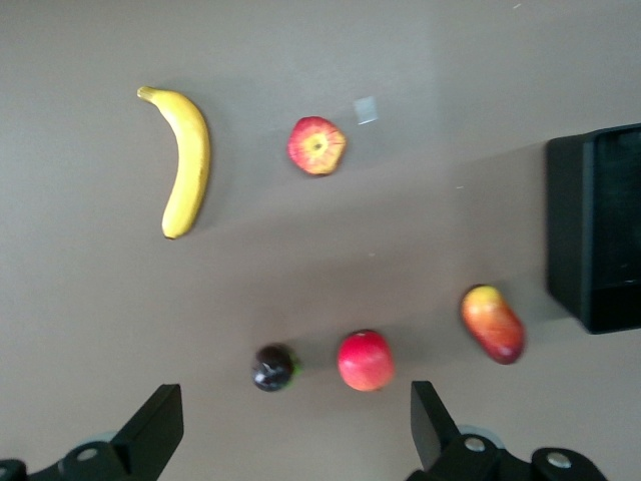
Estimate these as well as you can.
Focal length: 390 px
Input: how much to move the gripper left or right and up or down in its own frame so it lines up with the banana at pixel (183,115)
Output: Left 0.161 meters, up 0.192 meters.
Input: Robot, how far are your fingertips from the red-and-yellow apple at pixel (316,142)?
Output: 0.333 meters.
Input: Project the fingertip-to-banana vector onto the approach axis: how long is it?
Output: 0.324 meters.
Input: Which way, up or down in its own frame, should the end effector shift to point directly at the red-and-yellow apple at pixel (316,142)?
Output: Up.
